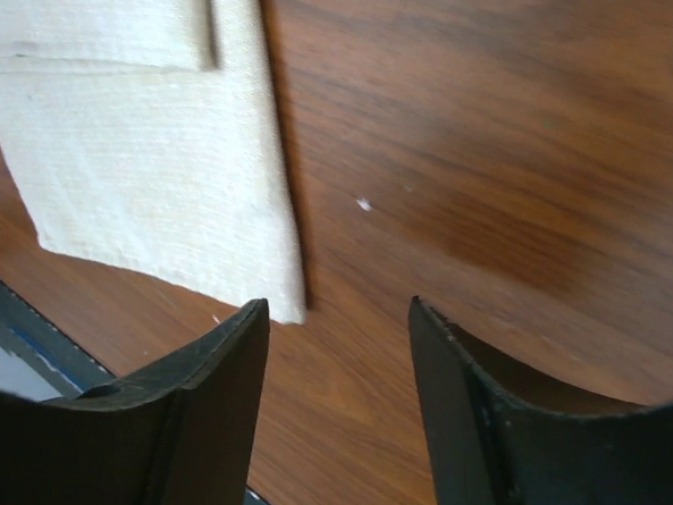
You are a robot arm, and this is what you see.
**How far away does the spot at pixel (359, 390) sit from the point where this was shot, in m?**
0.233 m

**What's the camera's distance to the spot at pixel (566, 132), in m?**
0.133 m

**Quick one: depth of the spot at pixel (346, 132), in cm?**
17.1 cm

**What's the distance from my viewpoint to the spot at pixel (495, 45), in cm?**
13.3 cm

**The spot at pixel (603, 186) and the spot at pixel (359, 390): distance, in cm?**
15.2 cm

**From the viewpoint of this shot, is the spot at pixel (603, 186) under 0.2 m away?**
Yep

